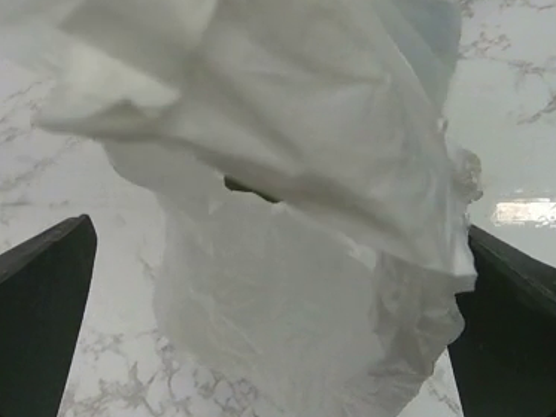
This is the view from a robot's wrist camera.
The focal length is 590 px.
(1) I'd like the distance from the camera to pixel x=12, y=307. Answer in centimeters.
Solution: Its depth is about 10.3 centimeters.
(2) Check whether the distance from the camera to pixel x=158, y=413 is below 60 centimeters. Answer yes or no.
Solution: yes
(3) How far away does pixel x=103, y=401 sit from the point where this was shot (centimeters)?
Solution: Estimated at 47.2 centimeters.
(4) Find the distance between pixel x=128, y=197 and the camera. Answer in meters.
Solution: Its depth is about 0.508 meters.
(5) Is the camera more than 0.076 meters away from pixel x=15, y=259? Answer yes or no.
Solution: yes
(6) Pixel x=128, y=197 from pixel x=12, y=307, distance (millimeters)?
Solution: Roughly 414 millimeters.
